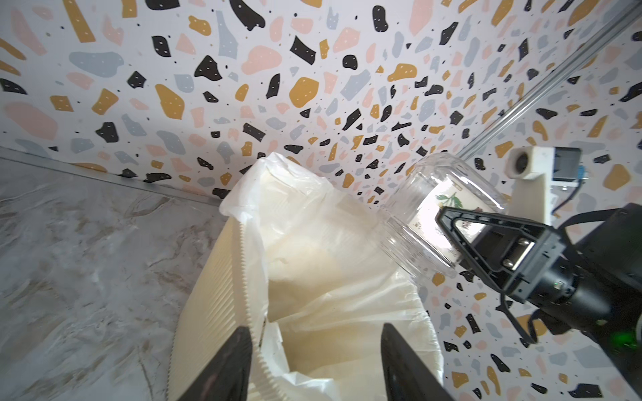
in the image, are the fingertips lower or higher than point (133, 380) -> Higher
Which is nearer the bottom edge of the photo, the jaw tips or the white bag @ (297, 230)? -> The jaw tips
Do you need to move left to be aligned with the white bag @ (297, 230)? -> Yes
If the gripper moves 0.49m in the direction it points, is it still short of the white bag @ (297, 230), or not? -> No
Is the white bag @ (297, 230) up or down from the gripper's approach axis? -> Down
